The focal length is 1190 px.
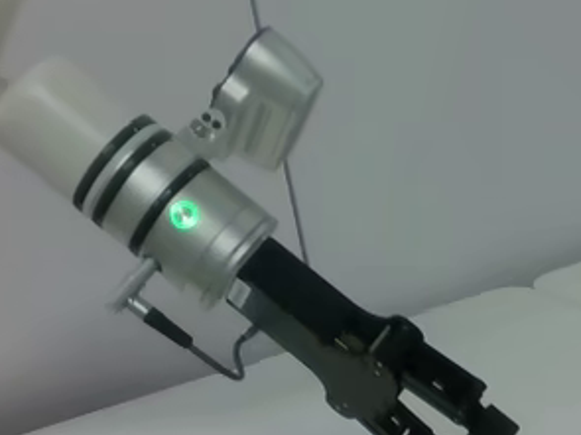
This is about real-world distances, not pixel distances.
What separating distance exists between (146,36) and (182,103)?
0.057 m

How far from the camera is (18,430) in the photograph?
91.7 centimetres

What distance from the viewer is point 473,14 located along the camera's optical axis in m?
0.978

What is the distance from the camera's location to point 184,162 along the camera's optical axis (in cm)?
56.6

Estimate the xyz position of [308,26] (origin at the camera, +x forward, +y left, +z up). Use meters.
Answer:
(0.939, -0.014, 0.150)

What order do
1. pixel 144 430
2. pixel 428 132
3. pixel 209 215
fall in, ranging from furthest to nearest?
pixel 428 132 > pixel 144 430 > pixel 209 215

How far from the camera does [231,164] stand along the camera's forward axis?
3.080 feet

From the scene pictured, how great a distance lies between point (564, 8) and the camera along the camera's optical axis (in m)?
1.001

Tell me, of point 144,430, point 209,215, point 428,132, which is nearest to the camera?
point 209,215

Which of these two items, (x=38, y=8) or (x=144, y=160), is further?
(x=38, y=8)

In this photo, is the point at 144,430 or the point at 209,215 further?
the point at 144,430

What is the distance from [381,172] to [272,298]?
1.409ft

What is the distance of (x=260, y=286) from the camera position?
1.846ft

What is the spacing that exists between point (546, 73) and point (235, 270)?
0.532m

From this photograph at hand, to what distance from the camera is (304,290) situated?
565mm

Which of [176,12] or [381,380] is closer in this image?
[381,380]

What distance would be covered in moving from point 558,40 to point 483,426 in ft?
1.720

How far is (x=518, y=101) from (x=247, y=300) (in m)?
0.504

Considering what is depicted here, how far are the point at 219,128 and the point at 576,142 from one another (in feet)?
1.682

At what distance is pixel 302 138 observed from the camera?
952mm

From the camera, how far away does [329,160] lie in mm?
963

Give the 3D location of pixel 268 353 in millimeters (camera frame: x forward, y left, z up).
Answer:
(959, 17, -109)

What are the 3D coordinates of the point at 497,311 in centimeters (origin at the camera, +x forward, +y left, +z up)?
(94.7, -16.6, -7.6)
